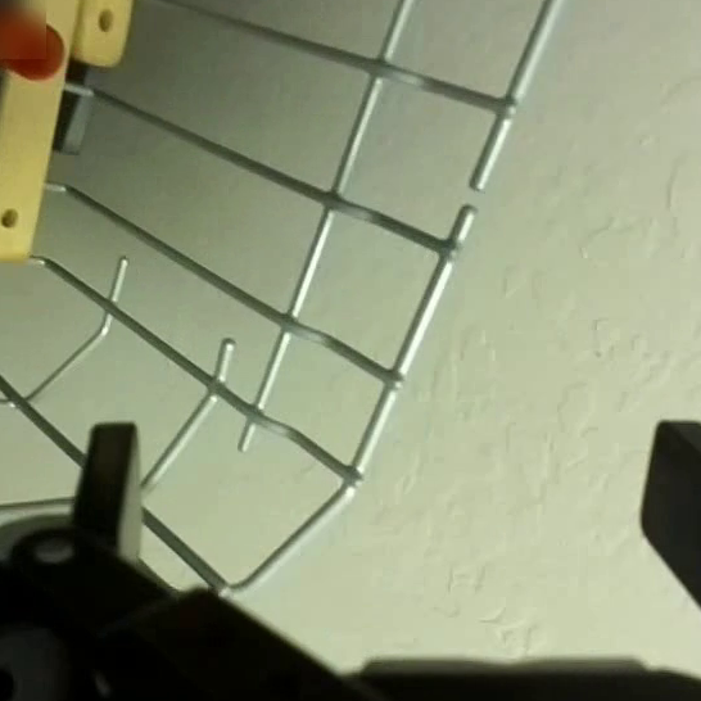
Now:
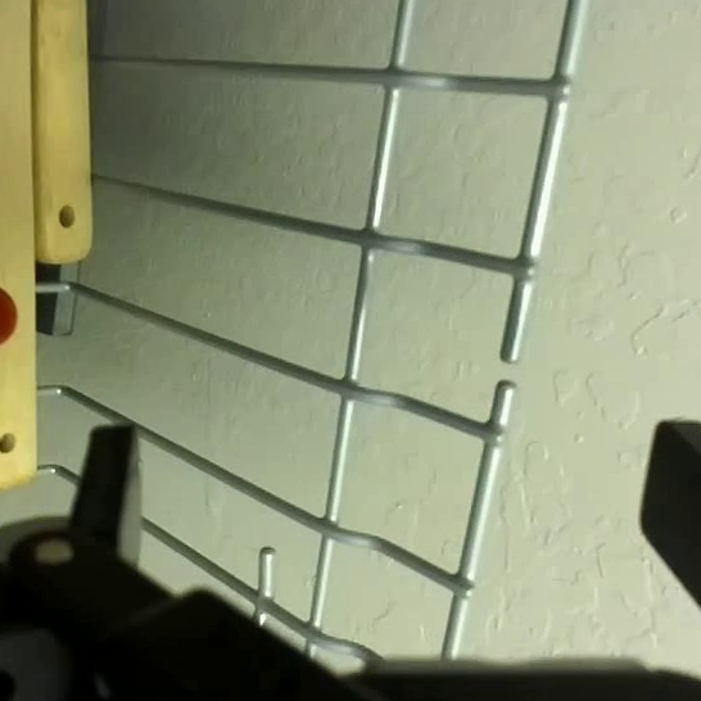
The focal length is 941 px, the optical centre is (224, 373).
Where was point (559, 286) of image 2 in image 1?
[527, 190]
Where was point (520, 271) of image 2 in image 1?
[503, 109]
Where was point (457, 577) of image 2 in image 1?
[391, 371]
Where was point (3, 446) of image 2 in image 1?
[5, 220]
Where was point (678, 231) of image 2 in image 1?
[641, 153]
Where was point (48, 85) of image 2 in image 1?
out of view
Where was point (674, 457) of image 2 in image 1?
on the gripper
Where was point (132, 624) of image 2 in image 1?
on the gripper
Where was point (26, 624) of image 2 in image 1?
on the gripper
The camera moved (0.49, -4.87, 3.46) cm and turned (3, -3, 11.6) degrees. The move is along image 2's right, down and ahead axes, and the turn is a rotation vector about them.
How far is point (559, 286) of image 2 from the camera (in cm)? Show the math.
In image 1: (527, 190)
Lens distortion: small
Corrected for the turn = (527, 190) rotated by (-3, 3, -11.6) degrees = (540, 175)
Shift in y = 175 − 286 = -111 px
Pixels from centre = 175 − 373 = -198 px
Depth = (focal length × move down − pixels from centre × move ahead) ÷ shift = (941 × (-4.87) − (-198) × 3.46) ÷ (-111) = (-4582.67 − (-685.08)) ÷ (-111) = -3897.59 ÷ (-111) = 35.1 cm
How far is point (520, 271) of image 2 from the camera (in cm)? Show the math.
In image 1: (503, 109)
Lens distortion: small
Corrected for the turn = (503, 109) rotated by (-3, 3, -11.6) degrees = (498, 102)
Shift in y = 102 − 271 = -169 px
Pixels from centre = 102 − 373 = -271 px
Depth = (focal length × move down − pixels from centre × move ahead) ÷ shift = (941 × (-4.87) − (-271) × 3.46) ÷ (-169) = (-4582.67 − (-937.66)) ÷ (-169) = -3645.01 ÷ (-169) = 21.6 cm
